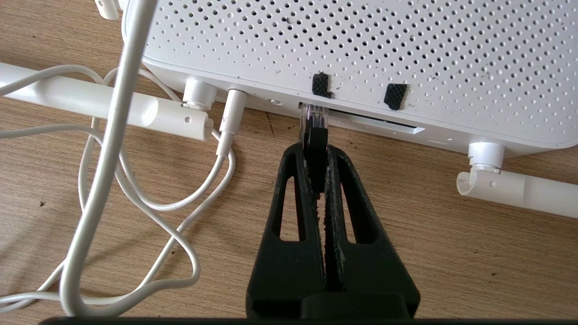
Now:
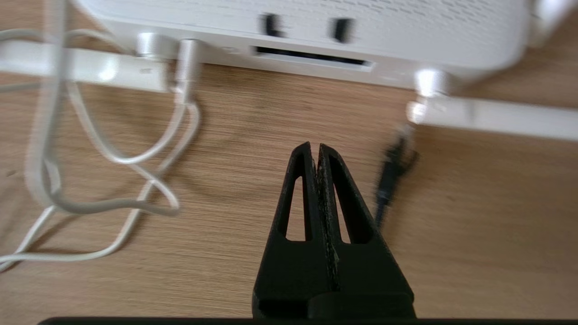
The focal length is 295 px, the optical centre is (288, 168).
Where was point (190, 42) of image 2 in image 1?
[236, 93]
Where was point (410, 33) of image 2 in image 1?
[468, 104]
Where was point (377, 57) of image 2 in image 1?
[429, 125]
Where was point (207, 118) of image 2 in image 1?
[242, 165]
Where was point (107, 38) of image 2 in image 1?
[149, 77]
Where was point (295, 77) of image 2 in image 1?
[336, 129]
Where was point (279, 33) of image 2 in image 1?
[328, 94]
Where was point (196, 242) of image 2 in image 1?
[219, 294]
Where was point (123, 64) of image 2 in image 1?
[167, 110]
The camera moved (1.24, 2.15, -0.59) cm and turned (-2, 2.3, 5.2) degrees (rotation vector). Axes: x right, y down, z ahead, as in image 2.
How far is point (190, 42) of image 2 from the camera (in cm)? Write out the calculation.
Same point in image 1: (236, 93)
Lens distortion: small
With the camera's turn undone = (236, 93) rotated by (2, -2.3, -5.2) degrees = (216, 87)
Shift in y = 87 - 42 = 45 px
Pixels from centre = 87 - 168 = -81 px
Depth = (focal length * move down - pixels from centre * move ahead) / shift = (295 * 2.15 - (-81) * (-0.59)) / 45 = (634.25 - 47.79) / 45 = 586.46 / 45 = 13.0 cm
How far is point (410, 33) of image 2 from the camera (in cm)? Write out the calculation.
Same point in image 1: (468, 104)
Lens distortion: small
With the camera's turn undone = (468, 104) rotated by (2, -2.3, -5.2) degrees = (447, 79)
Shift in y = 79 - 33 = 46 px
Pixels from centre = 79 - 168 = -89 px
Depth = (focal length * move down - pixels from centre * move ahead) / shift = (295 * 2.15 - (-89) * (-0.59)) / 46 = (634.25 - 52.51) / 46 = 581.74 / 46 = 12.6 cm
